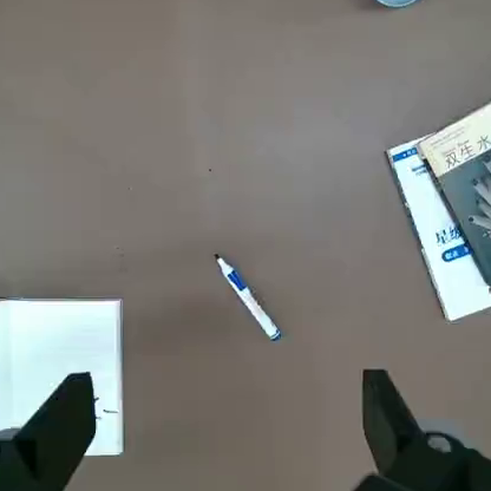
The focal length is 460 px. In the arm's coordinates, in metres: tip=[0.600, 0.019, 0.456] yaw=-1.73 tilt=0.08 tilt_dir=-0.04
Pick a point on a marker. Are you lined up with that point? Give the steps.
Marker: at (228, 270)
Spot straight below the gripper: (255, 242)
Gap right in the image ≈ -0.035 m
Gap up in the image ≈ -0.035 m
Image right, in the arm's axes = (cos(yaw), sin(yaw)) = (cos(-1.73), sin(-1.73)) = (-0.159, -0.987)
Image up, in the arm's axes = (-sin(yaw), cos(yaw)) = (0.987, -0.159)
Move = gap right · image right + gap up · image up = -0.035 · (-0.159, -0.987) + (-0.035) · (0.987, -0.159) = (-0.029, 0.040) m
Goal = tip + move = (0.600, 0.019) + (-0.029, 0.040) = (0.571, 0.059) m
Length of the move = √((-0.029)² + 0.040²) = 0.049 m
Lined up (within 0.02 m)? 0.049 ≥ 0.02, so no
